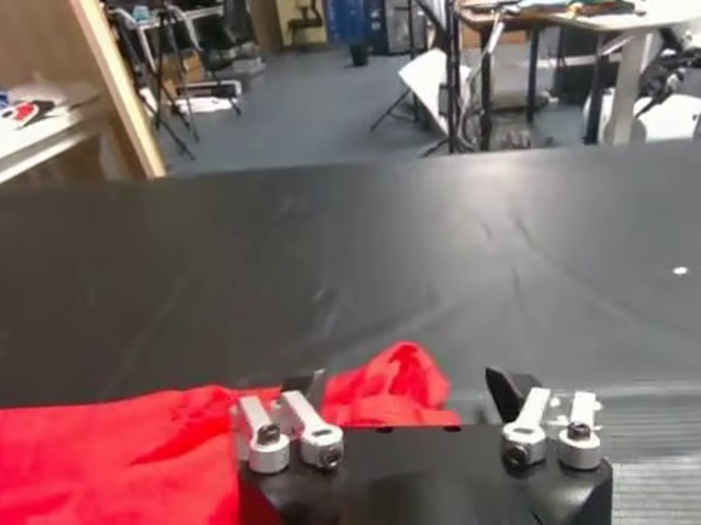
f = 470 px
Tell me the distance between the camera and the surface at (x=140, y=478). 20.5 cm
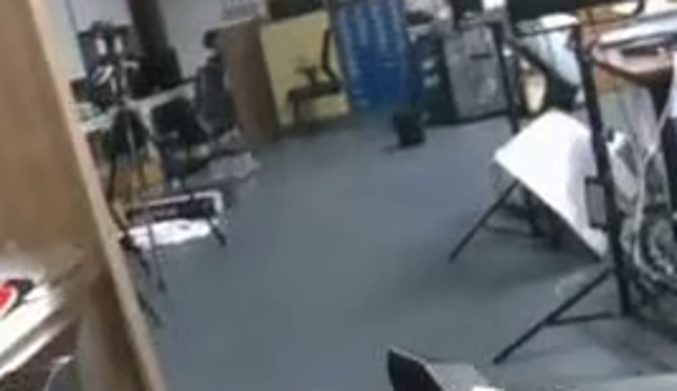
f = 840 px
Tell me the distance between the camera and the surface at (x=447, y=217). 409.2 cm
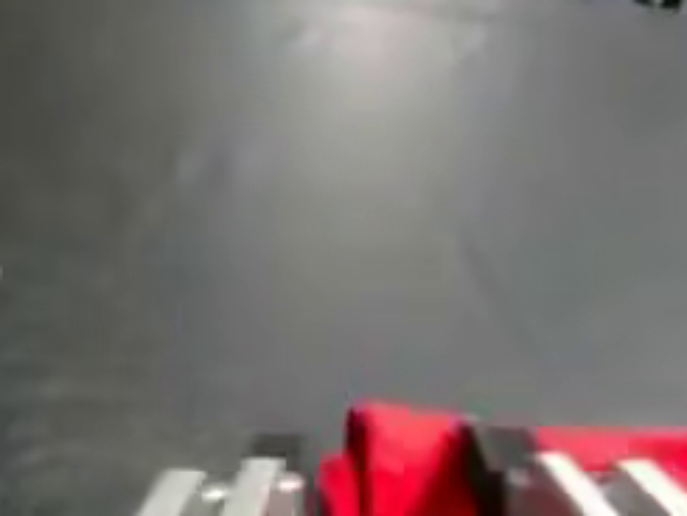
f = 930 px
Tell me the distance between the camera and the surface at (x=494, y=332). 30.3 cm
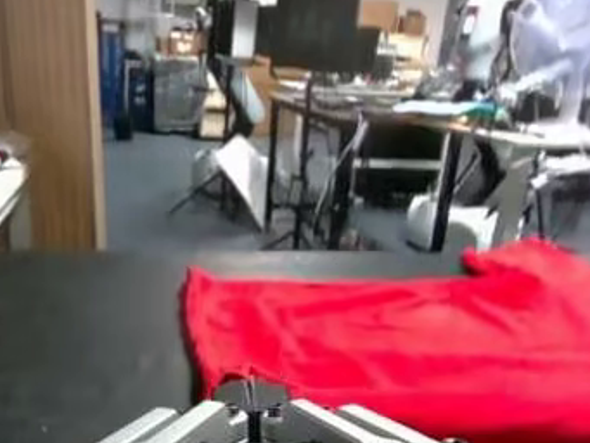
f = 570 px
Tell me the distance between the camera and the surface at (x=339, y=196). 237.5 cm
